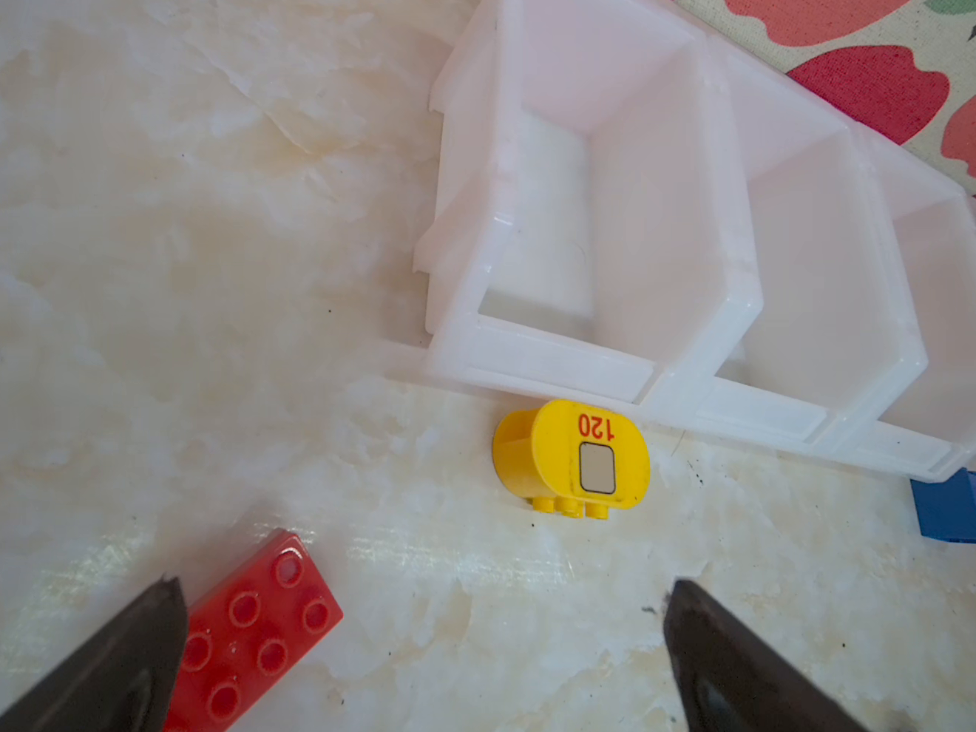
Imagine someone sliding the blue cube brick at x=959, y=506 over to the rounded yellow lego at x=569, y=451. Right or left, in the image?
Left.

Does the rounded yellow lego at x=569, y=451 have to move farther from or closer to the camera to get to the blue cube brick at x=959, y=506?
Farther.

